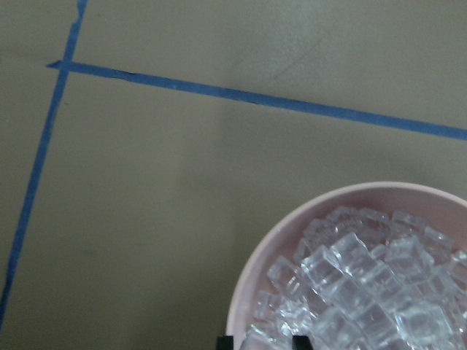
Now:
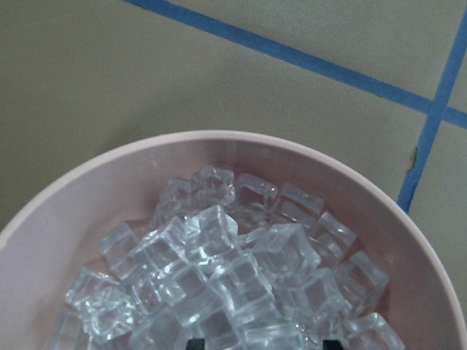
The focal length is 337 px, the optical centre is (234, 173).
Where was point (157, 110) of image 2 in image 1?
[278, 174]
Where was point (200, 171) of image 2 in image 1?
[333, 211]
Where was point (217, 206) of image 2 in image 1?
[353, 233]
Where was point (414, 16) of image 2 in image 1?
[451, 75]
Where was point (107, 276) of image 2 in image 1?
[279, 296]
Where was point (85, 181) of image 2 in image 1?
[284, 227]
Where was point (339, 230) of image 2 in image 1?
[440, 237]
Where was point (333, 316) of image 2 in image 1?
[452, 299]
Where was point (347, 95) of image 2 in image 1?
[414, 139]
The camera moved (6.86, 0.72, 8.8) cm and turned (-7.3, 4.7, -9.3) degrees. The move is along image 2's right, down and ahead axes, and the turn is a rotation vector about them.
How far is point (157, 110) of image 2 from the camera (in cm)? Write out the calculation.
Same point in image 1: (278, 174)
Lens distortion: small
Without the rotation = (278, 174) rotated by (7.3, -4.7, 9.3) degrees = (253, 136)
Parallax in x = 253 - 157 = 96 px
Pixels from centre = 253 - 234 = 19 px
Depth = (focal length × move right - pixels from centre × move ahead) / parallax = (337 × 6.86 - 19 × 8.8) / 96 = (2311.82 - 167.2) / 96 = 2144.62 / 96 = 22.3 cm
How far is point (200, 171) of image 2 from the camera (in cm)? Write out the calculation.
Same point in image 1: (333, 211)
Lens distortion: small
Without the rotation = (333, 211) rotated by (7.3, -4.7, 9.3) degrees = (299, 181)
Parallax in x = 299 - 200 = 99 px
Pixels from centre = 299 - 234 = 65 px
Depth = (focal length × move right - pixels from centre × move ahead) / parallax = (337 × 6.86 - 65 × 8.8) / 99 = (2311.82 - 572) / 99 = 1739.82 / 99 = 17.6 cm
